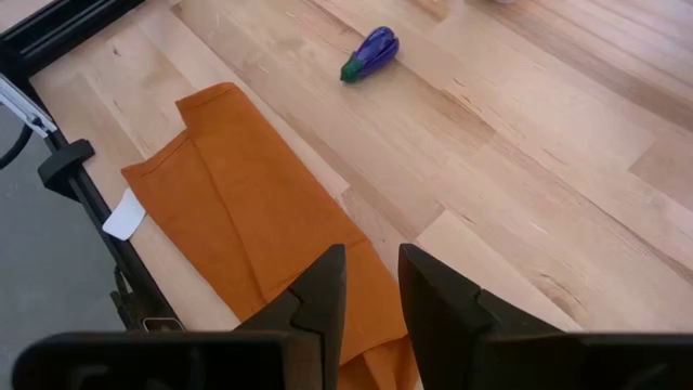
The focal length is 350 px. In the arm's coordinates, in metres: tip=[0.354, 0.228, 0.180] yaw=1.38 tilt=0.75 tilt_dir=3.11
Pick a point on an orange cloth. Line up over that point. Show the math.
Orange cloth: pixel (249, 217)
Spot straight below the gripper: (392, 305)
Offset right in the image ≈ -0.131 m
Offset up in the image ≈ 0.083 m
Image right, in the arm's axes = (cos(yaw), sin(yaw)) = (cos(1.38), sin(1.38)) = (0.190, 0.982)
Image up, in the arm's axes = (-sin(yaw), cos(yaw)) = (-0.982, 0.190)
Move = offset right × image right + offset up × image up = -0.131 × (0.190, 0.982) + 0.083 × (-0.982, 0.190) = (-0.106, -0.113) m
Target = tip + move = (0.354, 0.228) + (-0.106, -0.113) = (0.248, 0.115) m
Distance to move = √((-0.106)² + (-0.113)²) = 0.155 m
Already lined up (within 0.02 m)? 0.155 ≥ 0.02, so no
